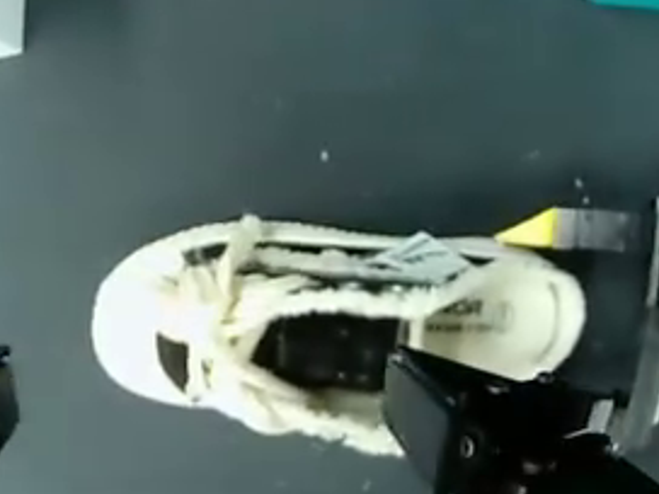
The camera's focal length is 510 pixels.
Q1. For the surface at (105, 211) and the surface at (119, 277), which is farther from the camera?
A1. surface at (105, 211)

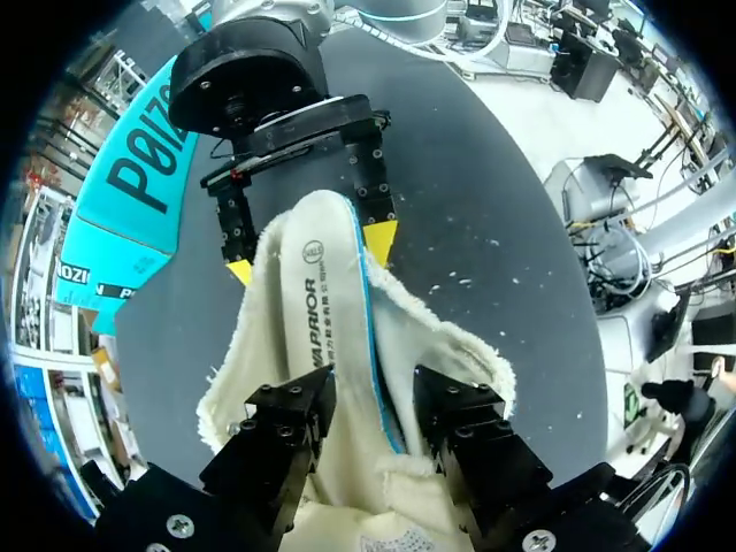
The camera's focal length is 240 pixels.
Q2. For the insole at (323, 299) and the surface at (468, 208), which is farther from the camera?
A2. surface at (468, 208)

